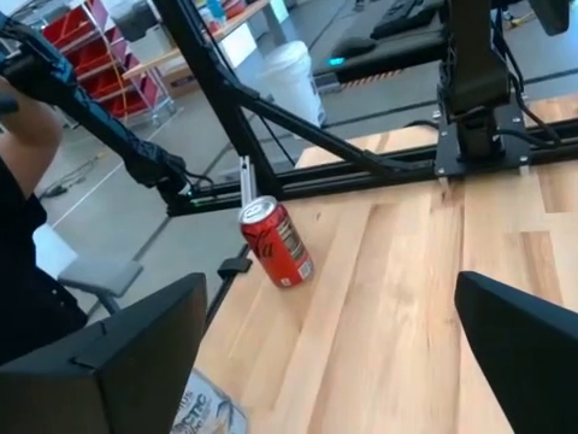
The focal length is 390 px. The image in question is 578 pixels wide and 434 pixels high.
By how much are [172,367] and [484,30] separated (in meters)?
0.501

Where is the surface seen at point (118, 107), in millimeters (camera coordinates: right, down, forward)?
(-2080, -1332, 4801)

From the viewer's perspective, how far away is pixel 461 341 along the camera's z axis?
0.384 meters

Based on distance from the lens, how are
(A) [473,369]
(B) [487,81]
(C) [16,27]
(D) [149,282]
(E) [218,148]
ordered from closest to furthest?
(A) [473,369]
(B) [487,81]
(C) [16,27]
(D) [149,282]
(E) [218,148]

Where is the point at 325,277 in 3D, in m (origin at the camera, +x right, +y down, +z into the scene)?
(0.051, 0.084, 0.533)

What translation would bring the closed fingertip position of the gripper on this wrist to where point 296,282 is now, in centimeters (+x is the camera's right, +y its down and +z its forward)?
(-0.2, 7.1, 42.5)

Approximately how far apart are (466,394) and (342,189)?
0.398 m

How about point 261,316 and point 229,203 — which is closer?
point 261,316

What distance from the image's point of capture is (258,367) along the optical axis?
466 mm

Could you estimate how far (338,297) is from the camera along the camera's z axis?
0.497m

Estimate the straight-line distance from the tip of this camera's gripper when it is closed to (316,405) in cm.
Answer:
33.7

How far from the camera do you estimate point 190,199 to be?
85.9cm

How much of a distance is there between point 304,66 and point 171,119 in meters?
2.466

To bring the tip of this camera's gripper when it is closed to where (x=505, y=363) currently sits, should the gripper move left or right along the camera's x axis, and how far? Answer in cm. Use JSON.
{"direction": "right", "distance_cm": 3.5}

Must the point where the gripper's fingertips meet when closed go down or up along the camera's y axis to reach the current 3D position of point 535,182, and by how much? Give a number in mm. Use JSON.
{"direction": "up", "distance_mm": 65}

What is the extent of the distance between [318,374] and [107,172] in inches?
171.65

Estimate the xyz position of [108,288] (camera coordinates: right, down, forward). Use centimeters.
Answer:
(-42.2, 16.9, 92.0)

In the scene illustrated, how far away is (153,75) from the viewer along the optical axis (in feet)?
15.529

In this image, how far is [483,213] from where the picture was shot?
1.645ft

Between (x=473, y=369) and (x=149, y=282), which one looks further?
(x=149, y=282)

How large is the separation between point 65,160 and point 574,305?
5.472m

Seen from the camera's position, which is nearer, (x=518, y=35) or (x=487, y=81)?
(x=487, y=81)

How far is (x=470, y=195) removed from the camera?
1.761 ft

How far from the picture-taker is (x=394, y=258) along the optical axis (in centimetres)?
50.8

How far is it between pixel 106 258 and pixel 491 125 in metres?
0.954

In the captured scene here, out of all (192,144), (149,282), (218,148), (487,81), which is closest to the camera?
(487,81)

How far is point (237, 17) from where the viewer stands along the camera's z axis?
224.6 cm
